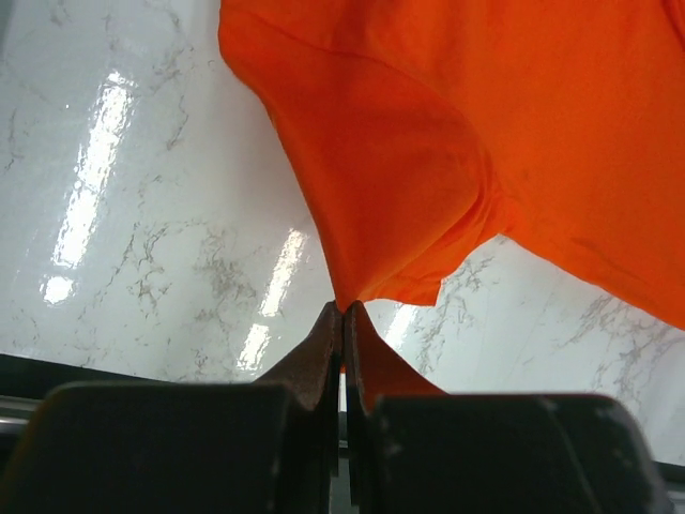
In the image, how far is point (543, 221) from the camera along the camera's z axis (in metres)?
0.31

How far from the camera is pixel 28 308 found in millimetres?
223

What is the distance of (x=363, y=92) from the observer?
23.4 cm

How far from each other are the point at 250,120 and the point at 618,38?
259 mm

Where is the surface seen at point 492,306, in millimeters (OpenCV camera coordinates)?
(116, 39, 336)

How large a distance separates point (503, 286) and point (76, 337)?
0.30m

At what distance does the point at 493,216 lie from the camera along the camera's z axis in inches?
11.38

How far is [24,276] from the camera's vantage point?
0.22m

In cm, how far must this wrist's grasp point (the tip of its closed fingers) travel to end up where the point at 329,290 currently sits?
13.3

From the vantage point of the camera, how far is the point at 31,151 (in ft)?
0.66

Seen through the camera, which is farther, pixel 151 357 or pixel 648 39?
pixel 648 39

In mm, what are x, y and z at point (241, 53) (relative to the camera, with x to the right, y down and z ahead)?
(-56, -107, 218)

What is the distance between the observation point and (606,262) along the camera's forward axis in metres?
0.33

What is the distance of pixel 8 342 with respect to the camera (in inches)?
8.84

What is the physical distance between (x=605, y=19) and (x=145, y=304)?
34.9cm

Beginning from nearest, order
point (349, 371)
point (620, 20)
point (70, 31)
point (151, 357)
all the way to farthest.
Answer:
point (349, 371)
point (70, 31)
point (151, 357)
point (620, 20)

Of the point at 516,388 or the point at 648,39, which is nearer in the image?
the point at 648,39

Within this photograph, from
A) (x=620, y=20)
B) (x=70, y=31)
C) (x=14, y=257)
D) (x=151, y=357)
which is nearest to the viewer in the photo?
(x=70, y=31)

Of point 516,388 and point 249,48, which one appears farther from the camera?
point 516,388

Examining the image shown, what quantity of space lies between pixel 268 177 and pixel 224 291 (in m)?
0.07

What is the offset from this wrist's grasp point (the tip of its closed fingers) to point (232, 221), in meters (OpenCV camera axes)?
(-0.066, -0.040, 0.096)

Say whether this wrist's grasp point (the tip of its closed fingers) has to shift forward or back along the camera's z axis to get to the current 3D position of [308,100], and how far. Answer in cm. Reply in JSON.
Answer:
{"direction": "forward", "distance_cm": 8.1}

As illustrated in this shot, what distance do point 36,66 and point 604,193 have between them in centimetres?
36.2

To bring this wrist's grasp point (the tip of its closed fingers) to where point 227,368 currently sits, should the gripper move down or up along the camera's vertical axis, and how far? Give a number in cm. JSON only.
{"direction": "down", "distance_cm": 5.4}

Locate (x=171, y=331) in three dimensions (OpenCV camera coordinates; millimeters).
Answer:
(-107, 44, 254)

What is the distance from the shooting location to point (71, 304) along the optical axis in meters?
0.23
